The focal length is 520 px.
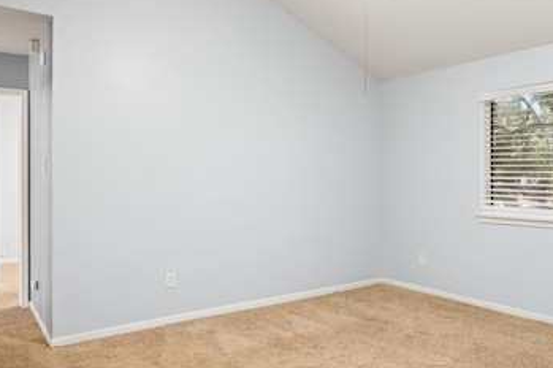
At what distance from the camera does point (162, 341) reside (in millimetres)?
3880

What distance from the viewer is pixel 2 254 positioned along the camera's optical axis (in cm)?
799

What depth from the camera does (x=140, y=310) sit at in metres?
4.20

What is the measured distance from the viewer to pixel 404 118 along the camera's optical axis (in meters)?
5.20

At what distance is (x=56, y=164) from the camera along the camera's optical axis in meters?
3.91

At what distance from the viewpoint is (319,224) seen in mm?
5090

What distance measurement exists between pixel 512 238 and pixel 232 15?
3078 mm

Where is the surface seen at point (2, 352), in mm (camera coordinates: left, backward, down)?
(1804, -3842, 1131)

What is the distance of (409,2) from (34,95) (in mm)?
3358

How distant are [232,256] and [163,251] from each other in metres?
0.59

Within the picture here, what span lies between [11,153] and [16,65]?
337 cm

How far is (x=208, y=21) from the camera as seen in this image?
4.47 m

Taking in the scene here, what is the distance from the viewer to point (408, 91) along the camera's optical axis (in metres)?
5.15

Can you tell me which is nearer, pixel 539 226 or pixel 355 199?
pixel 539 226

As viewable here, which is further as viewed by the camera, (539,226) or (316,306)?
(316,306)

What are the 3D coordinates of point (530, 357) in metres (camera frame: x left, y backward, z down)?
(-1.63, -3.13, 1.12)

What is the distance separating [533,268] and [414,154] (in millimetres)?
1664

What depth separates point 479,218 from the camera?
4.41 meters

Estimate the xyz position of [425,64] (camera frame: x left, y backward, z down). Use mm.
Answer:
(-1430, -4781, -1148)

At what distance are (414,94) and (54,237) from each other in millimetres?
3386

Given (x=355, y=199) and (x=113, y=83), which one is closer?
(x=113, y=83)
